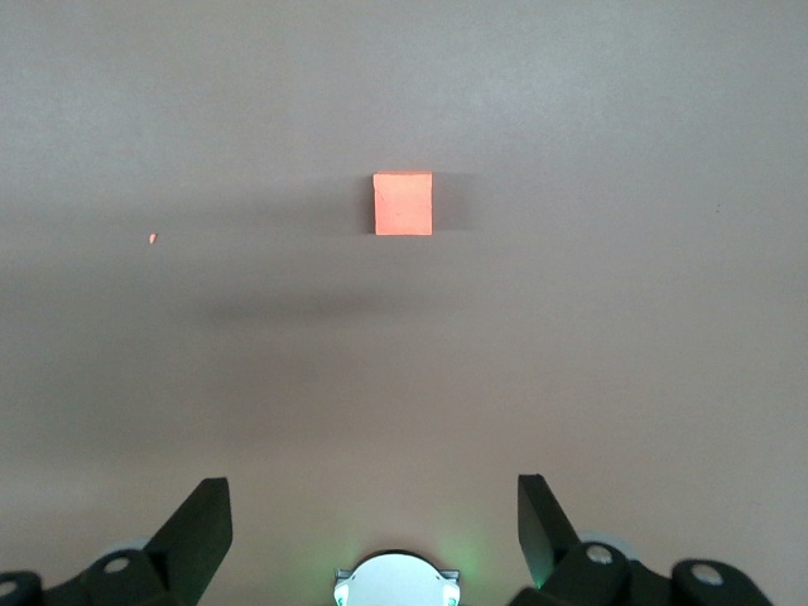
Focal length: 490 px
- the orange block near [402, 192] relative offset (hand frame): 0.9 cm right; 13.7 cm up; 37.3 cm forward
